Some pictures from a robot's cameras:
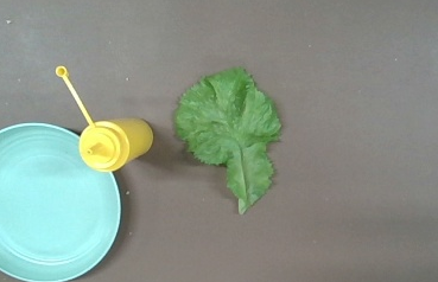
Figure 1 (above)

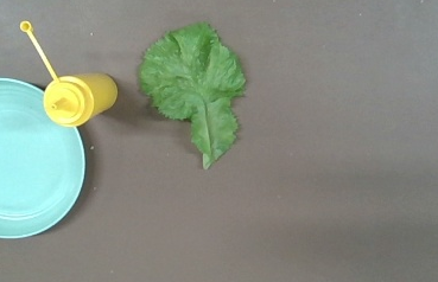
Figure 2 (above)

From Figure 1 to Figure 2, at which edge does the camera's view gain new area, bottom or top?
Bottom.
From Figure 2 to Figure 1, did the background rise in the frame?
No.
